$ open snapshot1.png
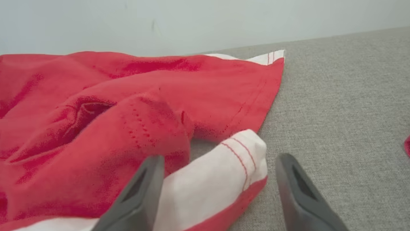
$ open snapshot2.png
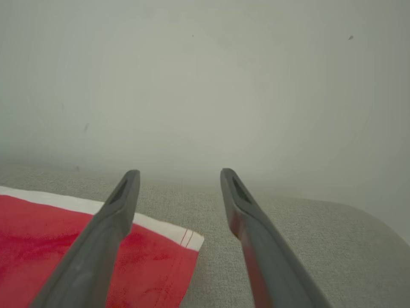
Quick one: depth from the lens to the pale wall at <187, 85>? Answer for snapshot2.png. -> 12.7 inches
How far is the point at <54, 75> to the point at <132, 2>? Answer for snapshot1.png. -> 10.1 inches
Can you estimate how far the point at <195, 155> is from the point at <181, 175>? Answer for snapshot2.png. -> 2.0 inches
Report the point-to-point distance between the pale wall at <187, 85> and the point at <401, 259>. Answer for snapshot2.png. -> 13.8 inches
